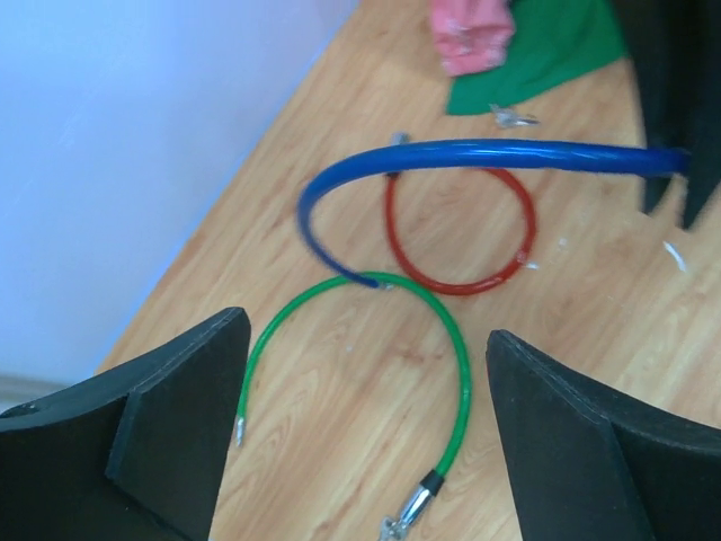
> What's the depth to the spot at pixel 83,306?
~0.707 metres
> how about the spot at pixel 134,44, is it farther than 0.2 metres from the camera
yes
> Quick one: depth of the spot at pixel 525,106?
~0.608 metres
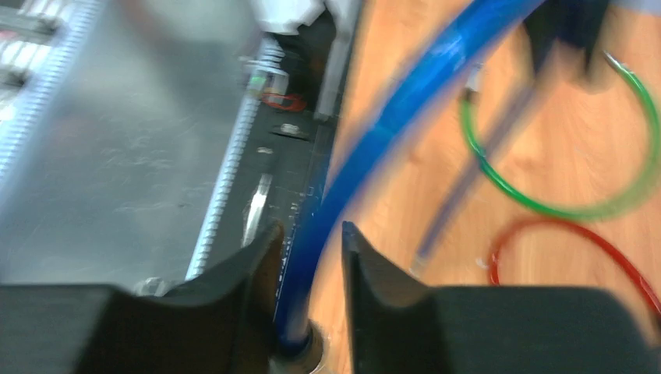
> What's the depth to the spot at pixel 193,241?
~0.469 metres
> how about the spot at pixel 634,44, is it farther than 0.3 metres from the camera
yes
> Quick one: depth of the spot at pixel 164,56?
~0.572 metres
